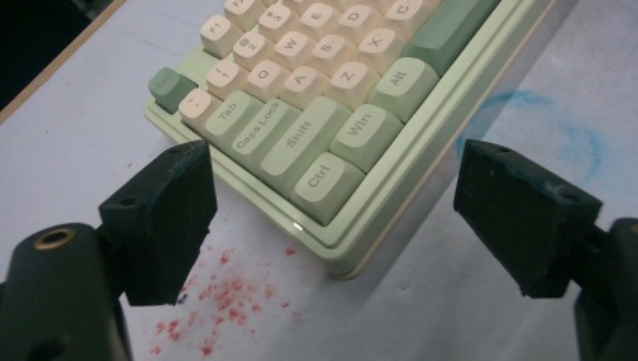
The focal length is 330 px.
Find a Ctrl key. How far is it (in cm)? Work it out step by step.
Pixel: (324, 182)
Edges: (305, 212), (344, 161)
Span in the image = sqrt((344 - 305)^2 + (212 - 161)^2) = 64 px
Real span: about 2.2 cm
Distance from the camera = focal length * real span / span in the image = 330 * 2.2 / 64 = 11.3 cm
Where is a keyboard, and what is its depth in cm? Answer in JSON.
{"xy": [331, 97], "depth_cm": 12.9}
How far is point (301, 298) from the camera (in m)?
0.12
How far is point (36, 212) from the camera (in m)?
0.22
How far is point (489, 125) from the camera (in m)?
0.13
